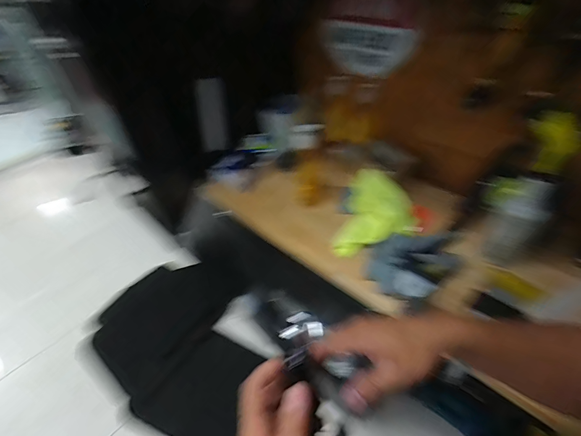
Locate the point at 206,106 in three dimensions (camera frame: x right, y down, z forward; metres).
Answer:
(-0.249, -0.329, 0.962)

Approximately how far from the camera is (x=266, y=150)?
1008mm

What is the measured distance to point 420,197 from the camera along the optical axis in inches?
37.28

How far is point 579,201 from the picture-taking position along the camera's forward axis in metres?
0.673

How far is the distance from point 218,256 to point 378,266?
3.949 ft

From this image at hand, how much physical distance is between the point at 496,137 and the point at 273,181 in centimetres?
57.8

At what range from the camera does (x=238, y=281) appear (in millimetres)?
1797

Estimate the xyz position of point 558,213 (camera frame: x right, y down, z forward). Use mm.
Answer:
(572, -10, 694)

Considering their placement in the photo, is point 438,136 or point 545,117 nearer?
point 545,117

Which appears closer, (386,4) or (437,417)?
(386,4)

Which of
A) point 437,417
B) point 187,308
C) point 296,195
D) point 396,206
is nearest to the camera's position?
point 396,206

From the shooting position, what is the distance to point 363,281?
2.438ft

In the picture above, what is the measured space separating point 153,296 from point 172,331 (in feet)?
0.732

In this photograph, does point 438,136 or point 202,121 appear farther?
point 202,121

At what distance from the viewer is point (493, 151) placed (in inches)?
32.31

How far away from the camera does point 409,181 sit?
37.65 inches

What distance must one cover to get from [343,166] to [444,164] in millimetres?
311

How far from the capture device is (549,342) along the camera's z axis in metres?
0.328

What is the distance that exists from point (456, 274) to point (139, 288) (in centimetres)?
153.0

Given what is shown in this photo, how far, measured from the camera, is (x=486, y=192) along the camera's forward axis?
0.794 m

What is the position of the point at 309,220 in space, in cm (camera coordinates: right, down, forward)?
(5.4, 0.8, 91.2)

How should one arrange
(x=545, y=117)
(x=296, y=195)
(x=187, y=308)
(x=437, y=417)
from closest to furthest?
(x=545, y=117), (x=296, y=195), (x=437, y=417), (x=187, y=308)

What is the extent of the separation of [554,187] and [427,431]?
3.304 ft
